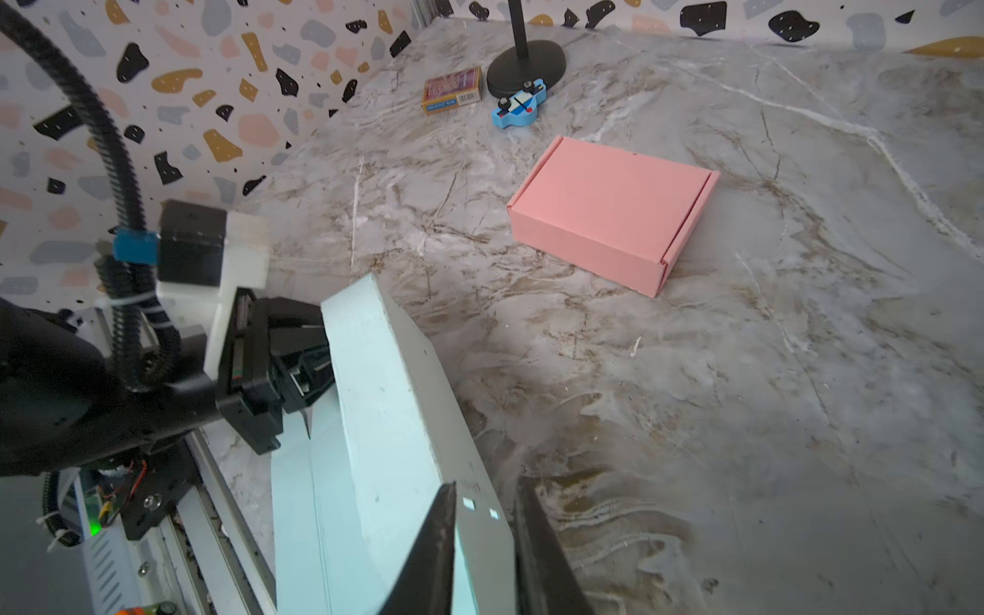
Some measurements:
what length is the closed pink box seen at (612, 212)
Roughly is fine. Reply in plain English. Judging from the image, the closed pink box seen at (612, 212) is about 156 mm long.
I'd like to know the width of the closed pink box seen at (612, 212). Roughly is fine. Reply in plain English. Edge to edge, the closed pink box seen at (612, 212) spans 111 mm.
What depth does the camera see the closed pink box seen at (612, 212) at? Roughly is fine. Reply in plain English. The distance between the lens and the closed pink box seen at (612, 212) is 297 mm.
